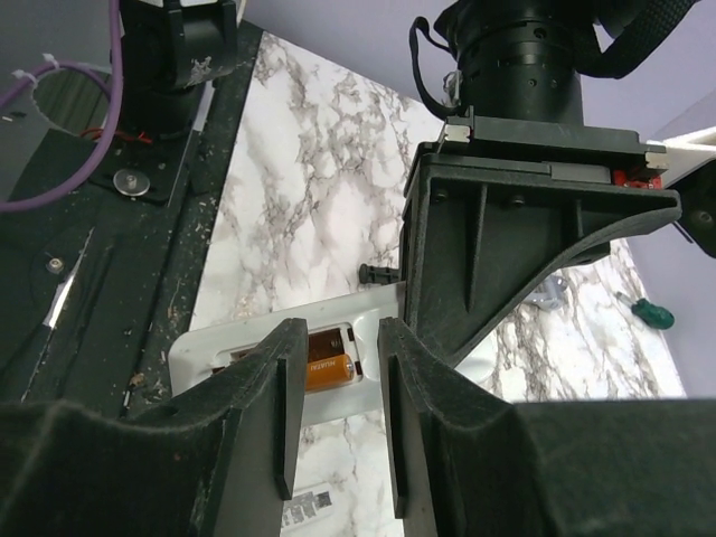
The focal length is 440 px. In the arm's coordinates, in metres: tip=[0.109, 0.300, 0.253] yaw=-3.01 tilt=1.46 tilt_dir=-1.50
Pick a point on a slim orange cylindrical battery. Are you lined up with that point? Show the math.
Slim orange cylindrical battery: pixel (333, 371)
Where the gripper would land if lowered vertically: (204, 452)
Offset right in the picture ~ 0.007 m
Offset up in the picture ~ -0.006 m (measured parallel to the ground, though from here the point appears above the landing spot)
Picture right, in the arm's axes = (cos(yaw), sin(yaw)) = (cos(-3.01), sin(-3.01)) = (-0.991, -0.131)
Picture up, in the arm's axes = (-sin(yaw), cos(yaw)) = (0.131, -0.991)
Move = offset right * picture right + offset up * picture up = 0.007 * (-0.991, -0.131) + (-0.006) * (0.131, -0.991) = (-0.008, 0.005) m
New position = tip + move = (0.109, 0.300) + (-0.008, 0.005) = (0.101, 0.305) m
Distance to move = sqrt((-0.008)**2 + 0.005**2) = 0.009 m
Lined up (within 0.02 m)? 0.009 < 0.02, so yes
